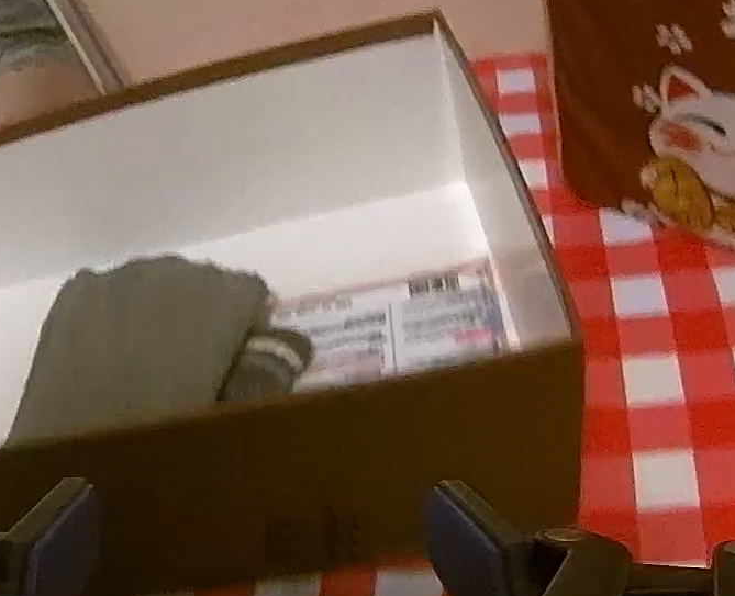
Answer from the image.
Question: Depth comparison between the spot at (69, 19) and the spot at (397, 290): which is farther?
Answer: The spot at (69, 19).

Question: How far back is the spot at (121, 374) relative to the spot at (292, 483), as seen by the camera in centimeters?
Answer: 11.4 centimeters.

Question: Could you figure out which of the spot at (85, 22) and the spot at (299, 245) is farther away?
Answer: The spot at (85, 22).

Question: How far does the spot at (69, 19) sit from the spot at (519, 145) in centimeters?
Answer: 35.4 centimeters.

Question: Distance of the spot at (519, 145) from the lens in centimeters?
Answer: 51.9 centimeters.

